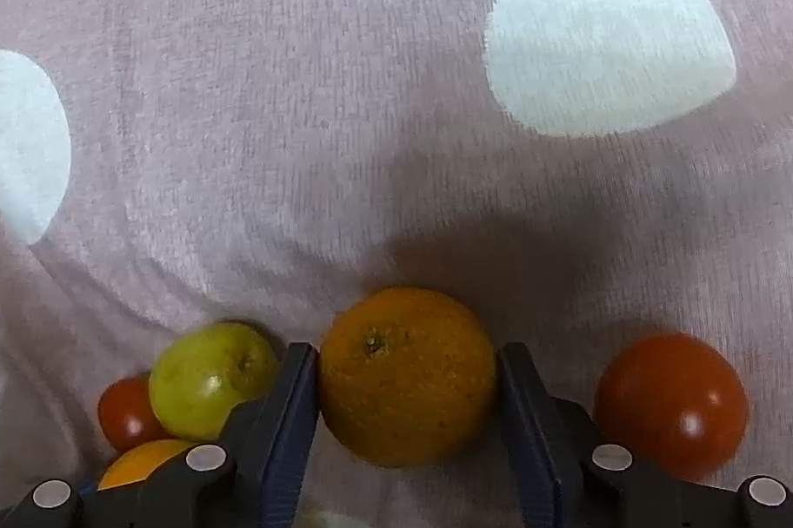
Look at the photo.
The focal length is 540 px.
> Which is farther away in this picture, the red tomato at [128, 421] or the orange at [408, 378]? Format: JSON
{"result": "red tomato"}
> In the real world, how wide is the orange at [408, 378]? Measure in mm. Format: JSON
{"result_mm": 37}
